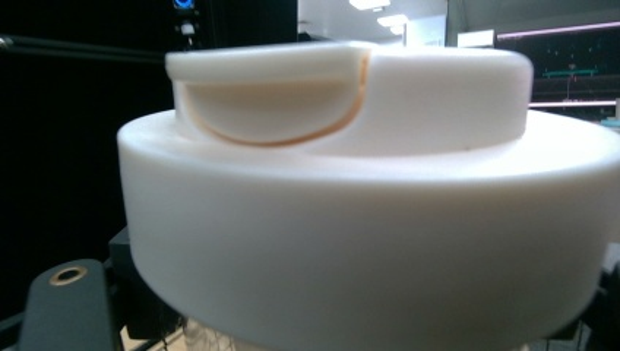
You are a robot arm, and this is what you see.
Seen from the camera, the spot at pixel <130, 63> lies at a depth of 39 inches.
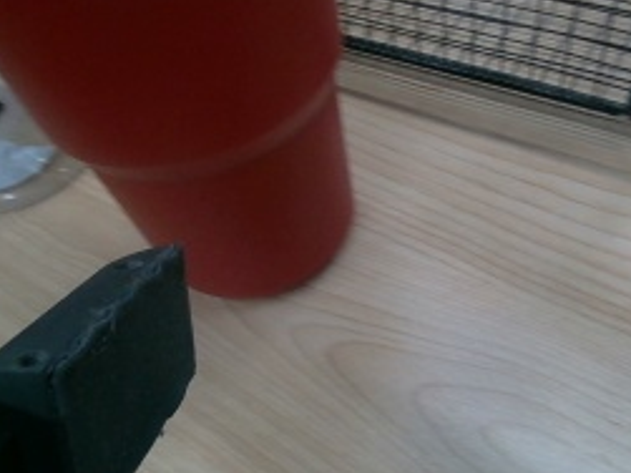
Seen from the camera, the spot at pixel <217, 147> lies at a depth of 5 inches.
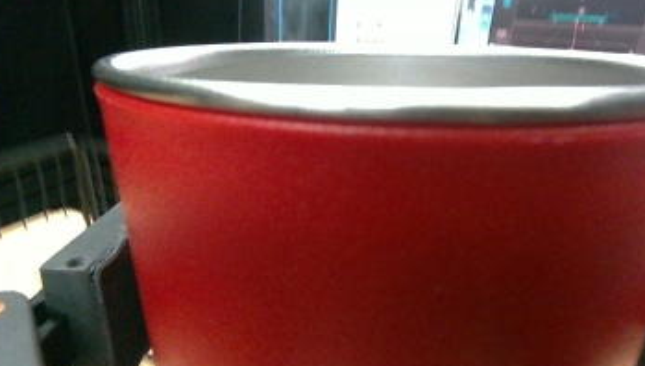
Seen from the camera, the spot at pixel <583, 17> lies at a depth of 57 inches.
